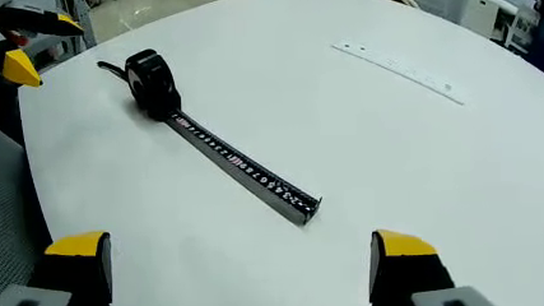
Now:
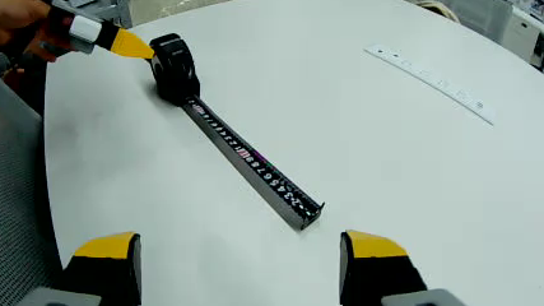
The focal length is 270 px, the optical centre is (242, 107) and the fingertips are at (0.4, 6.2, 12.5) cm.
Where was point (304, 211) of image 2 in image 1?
[304, 207]
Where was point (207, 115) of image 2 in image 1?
[192, 127]
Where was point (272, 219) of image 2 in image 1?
[270, 218]
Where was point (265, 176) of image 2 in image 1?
[261, 180]
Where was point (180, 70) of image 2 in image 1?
[161, 86]
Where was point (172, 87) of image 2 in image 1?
[153, 103]
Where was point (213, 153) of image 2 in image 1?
[203, 163]
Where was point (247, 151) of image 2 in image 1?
[239, 158]
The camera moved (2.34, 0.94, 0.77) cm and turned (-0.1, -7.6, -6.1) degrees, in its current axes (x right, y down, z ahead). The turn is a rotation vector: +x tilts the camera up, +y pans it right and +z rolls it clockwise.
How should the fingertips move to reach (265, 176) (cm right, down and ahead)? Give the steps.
In image 1: (261, 180)
Lens distortion: small
With the camera's turn undone = (261, 180) rotated by (0.1, 7.6, 6.1) degrees = (289, 184)
Shift in x = 289 - 265 = 24 px
Pixels from centre = 289 - 242 = 47 px
Depth = (focal length * move right - pixels from centre * move ahead) / shift = (270 * 2.34 - 47 * 0.77) / 24 = (631.8 - 36.19) / 24 = 595.61 / 24 = 24.8 cm
Right of the camera: about 2.1 cm
Down from the camera: about 6.5 cm
From the fingertips = (right, down, depth) - fingertips = (2.1, 6.5, 24.8) - (0.4, 6.2, 12.5) = (1.7, 0.3, 12.3) cm
Between the fingers? no
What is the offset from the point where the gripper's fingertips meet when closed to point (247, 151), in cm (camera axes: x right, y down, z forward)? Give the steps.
In image 1: (239, 158)
Lens distortion: small
With the camera's turn undone = (239, 158) rotated by (0.1, 7.6, 6.1) degrees = (269, 159)
Shift in x = 269 - 247 = 22 px
Pixels from centre = 269 - 242 = 27 px
Depth = (focal length * move right - pixels from centre * move ahead) / shift = (270 * 2.34 - 27 * 0.77) / 22 = (631.8 - 20.79) / 22 = 611.01 / 22 = 27.8 cm
Right of the camera = (x - centre x) * depth / focal length = (247 - 242) * 27.8 / 270 = 0.5 cm
Down from the camera = (y - centre y) * depth / focal length = (151 - 107) * 27.8 / 270 = 4.5 cm
From the fingertips = (right, down, depth) - fingertips = (0.5, 4.5, 27.8) - (0.4, 6.2, 12.5) = (0.1, -1.7, 15.3) cm
Between the fingers? no
